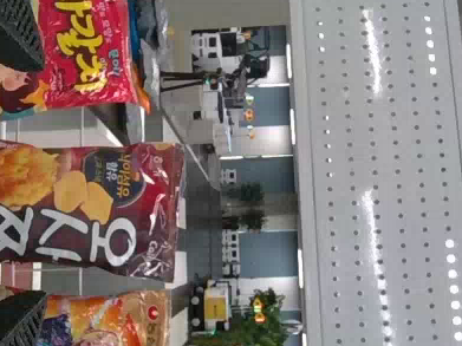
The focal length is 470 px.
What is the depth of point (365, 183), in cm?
49.7
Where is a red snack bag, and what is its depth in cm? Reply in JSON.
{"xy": [89, 206], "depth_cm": 47.0}
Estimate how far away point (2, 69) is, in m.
0.431
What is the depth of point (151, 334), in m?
0.468
